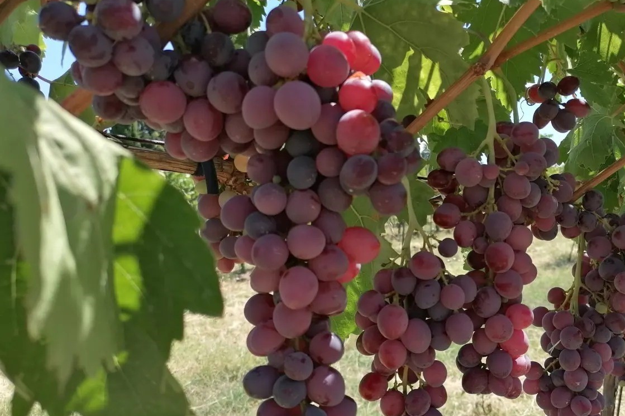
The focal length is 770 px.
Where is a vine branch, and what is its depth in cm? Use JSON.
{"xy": [478, 66], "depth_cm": 57.8}
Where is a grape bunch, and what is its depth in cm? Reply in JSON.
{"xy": [308, 245], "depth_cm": 42.5}
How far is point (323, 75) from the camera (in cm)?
42.7
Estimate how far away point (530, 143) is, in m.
0.629
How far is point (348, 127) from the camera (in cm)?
41.8
